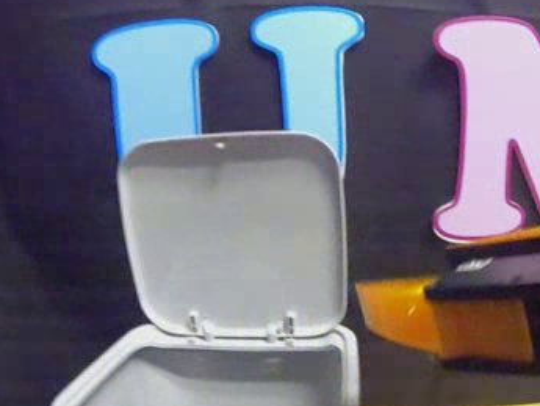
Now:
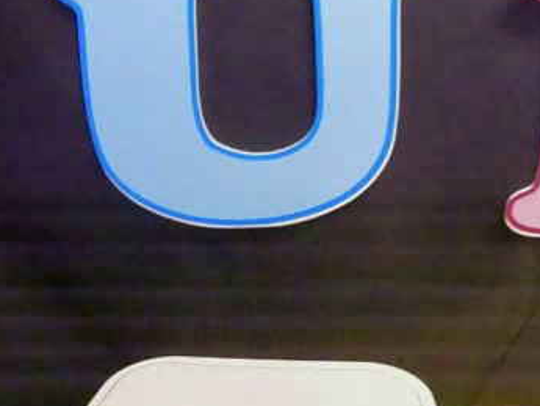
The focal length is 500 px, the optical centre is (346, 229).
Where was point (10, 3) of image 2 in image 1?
[57, 67]
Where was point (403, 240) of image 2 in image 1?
[354, 249]
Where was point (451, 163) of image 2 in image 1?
[387, 188]
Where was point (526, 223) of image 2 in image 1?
[451, 232]
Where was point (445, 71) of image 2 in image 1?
[377, 118]
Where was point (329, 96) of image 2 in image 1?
hidden
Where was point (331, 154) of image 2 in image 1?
hidden
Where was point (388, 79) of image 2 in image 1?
[336, 126]
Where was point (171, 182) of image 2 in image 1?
hidden
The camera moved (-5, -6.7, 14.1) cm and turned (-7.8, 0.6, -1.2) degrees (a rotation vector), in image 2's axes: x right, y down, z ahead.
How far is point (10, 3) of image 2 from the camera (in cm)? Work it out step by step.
In image 1: (57, 67)
Lens distortion: too large to triangulate
Estimated depth ≈ 37.1 cm
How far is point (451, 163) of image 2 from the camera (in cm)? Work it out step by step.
In image 1: (387, 188)
Lens distortion: too large to triangulate
Estimated depth ≈ 43.5 cm
